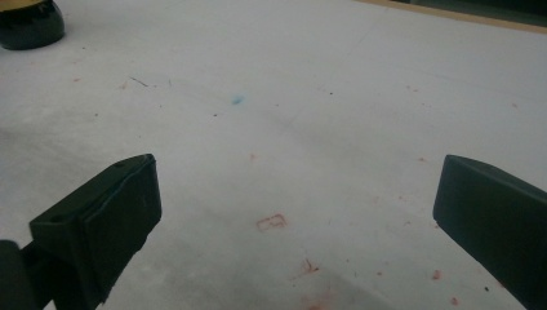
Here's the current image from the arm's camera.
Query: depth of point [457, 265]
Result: about 0.126 metres
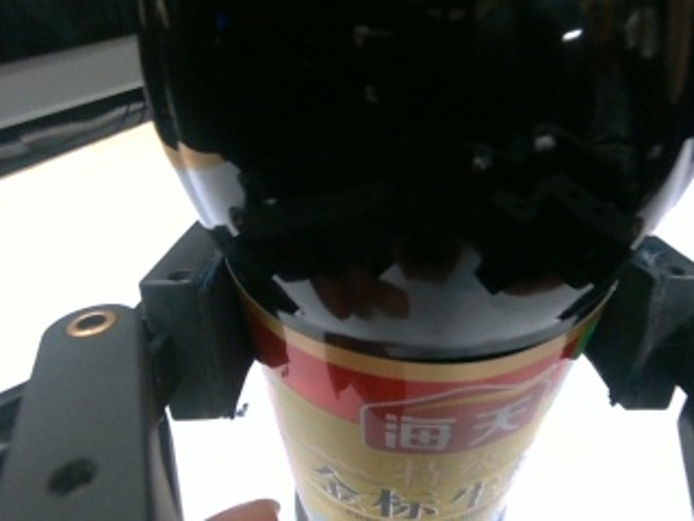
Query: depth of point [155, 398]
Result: about 0.068 metres
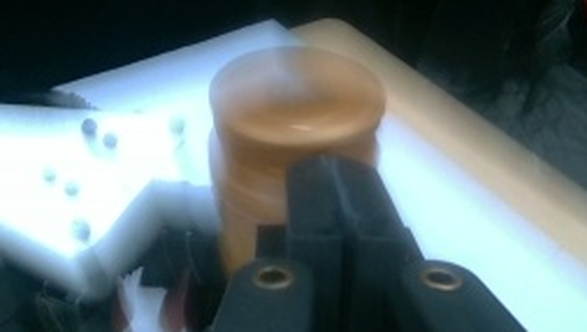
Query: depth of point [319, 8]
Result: about 1.499 metres
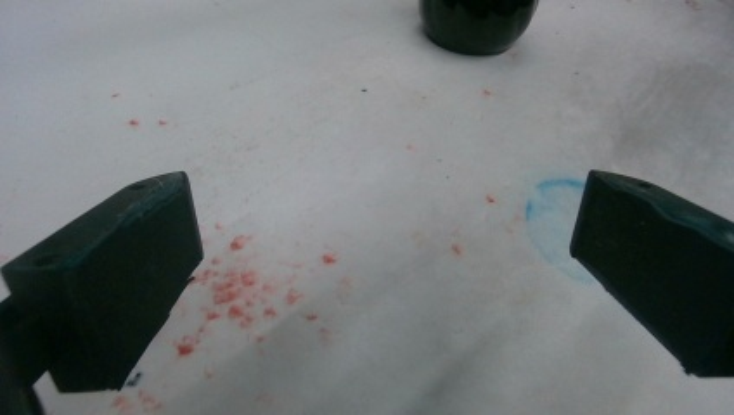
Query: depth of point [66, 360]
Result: about 0.056 metres
